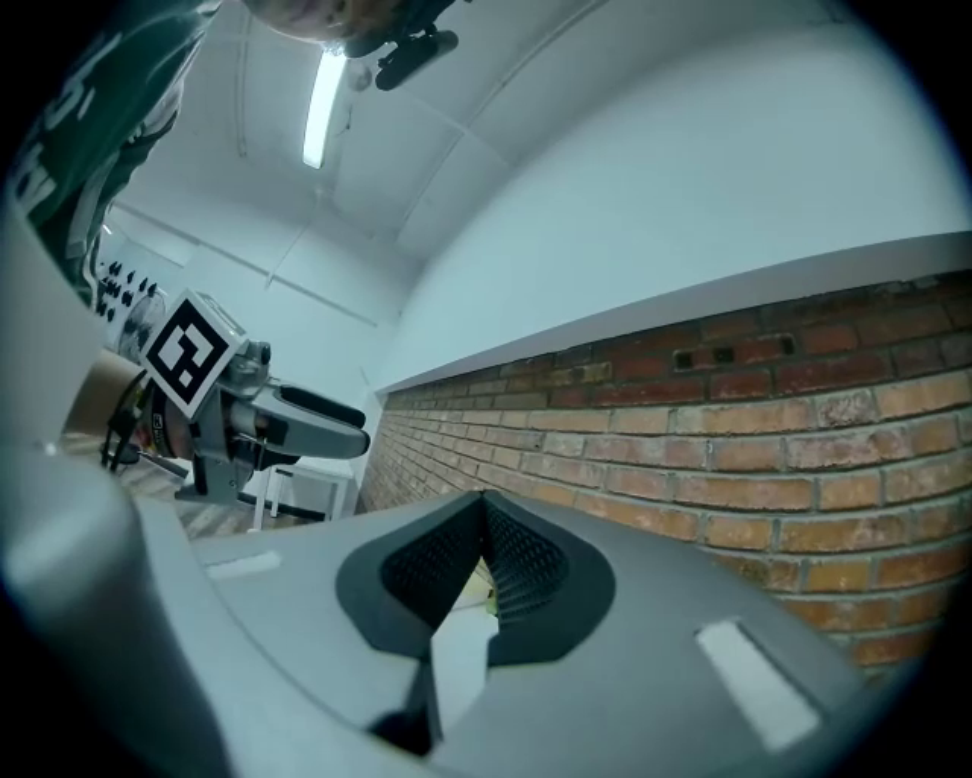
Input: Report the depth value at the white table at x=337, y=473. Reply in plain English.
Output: From where the picture was taken, the white table at x=337, y=473 is about 127.9cm away.
